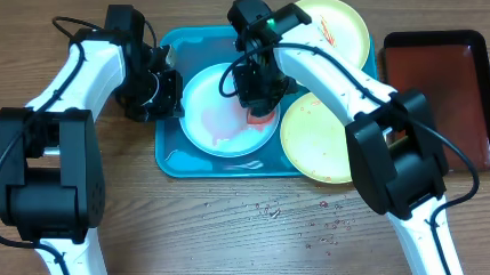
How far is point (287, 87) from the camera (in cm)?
86.7
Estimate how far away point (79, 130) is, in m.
0.51
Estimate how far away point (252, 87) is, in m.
0.85
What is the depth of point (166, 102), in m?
0.84
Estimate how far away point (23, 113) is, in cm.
51.8
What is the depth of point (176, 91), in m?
0.84
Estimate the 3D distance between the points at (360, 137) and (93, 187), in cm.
27.9
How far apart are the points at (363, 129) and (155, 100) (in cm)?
39.7
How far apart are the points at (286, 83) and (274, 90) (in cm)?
3.9
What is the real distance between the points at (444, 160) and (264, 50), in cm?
27.0
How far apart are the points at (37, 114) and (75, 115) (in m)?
0.05
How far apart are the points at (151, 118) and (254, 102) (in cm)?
17.3
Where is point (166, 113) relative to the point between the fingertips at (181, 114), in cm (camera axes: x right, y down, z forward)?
-1.5, 0.0, -8.5
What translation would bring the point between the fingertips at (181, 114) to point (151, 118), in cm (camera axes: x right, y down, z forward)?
-4.1, 0.7, -7.7
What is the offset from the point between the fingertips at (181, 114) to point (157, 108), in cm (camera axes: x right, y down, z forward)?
-2.8, -0.7, -10.0
